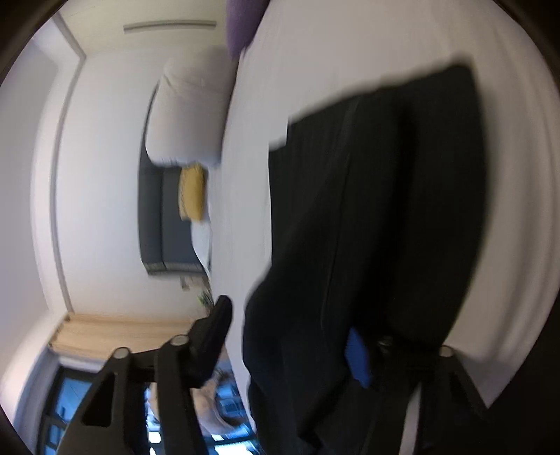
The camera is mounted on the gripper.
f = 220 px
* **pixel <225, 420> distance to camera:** 47.7 inches
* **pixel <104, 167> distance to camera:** 69.8 inches
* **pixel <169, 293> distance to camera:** 95.9 inches
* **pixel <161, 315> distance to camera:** 95.6 inches
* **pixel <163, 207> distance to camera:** 80.7 inches
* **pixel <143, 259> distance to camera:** 83.2 inches
